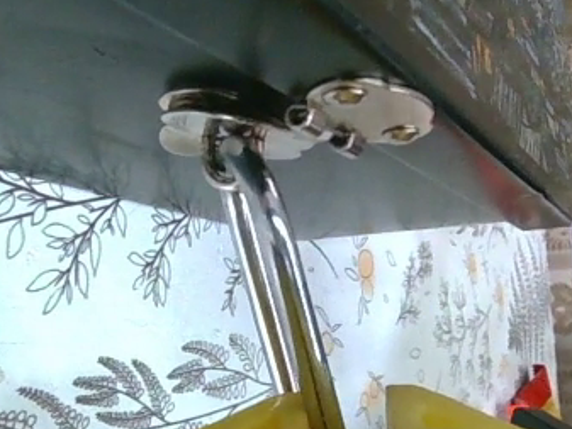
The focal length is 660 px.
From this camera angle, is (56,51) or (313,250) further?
(313,250)

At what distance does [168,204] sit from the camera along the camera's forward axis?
0.504 ft

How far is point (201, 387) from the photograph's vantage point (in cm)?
16.7

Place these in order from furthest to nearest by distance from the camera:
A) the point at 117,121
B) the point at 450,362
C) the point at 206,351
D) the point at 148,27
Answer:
the point at 450,362
the point at 206,351
the point at 117,121
the point at 148,27

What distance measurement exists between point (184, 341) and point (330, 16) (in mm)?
119

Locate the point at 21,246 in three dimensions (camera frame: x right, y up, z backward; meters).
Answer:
(-0.049, -0.006, -0.128)

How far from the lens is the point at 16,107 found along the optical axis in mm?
87

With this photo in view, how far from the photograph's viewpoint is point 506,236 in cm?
44.4

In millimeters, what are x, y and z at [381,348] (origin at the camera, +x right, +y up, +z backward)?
(37, -52, -257)

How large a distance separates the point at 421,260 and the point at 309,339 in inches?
9.07

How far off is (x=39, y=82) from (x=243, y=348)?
4.67 inches

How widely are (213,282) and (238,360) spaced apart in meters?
0.02

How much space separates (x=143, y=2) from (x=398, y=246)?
0.23 meters

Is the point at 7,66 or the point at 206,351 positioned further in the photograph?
the point at 206,351

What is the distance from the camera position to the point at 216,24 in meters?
0.06

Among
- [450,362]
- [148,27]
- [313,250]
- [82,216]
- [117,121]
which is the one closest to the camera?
[148,27]

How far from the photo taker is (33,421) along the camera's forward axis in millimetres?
127

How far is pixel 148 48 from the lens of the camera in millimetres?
67

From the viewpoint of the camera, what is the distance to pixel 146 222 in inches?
6.13

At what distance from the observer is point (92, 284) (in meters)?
0.14

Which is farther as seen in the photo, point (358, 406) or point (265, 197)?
point (358, 406)

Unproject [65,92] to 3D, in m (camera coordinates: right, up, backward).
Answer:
(-0.026, 0.015, -0.081)

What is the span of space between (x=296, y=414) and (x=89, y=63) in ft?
0.16
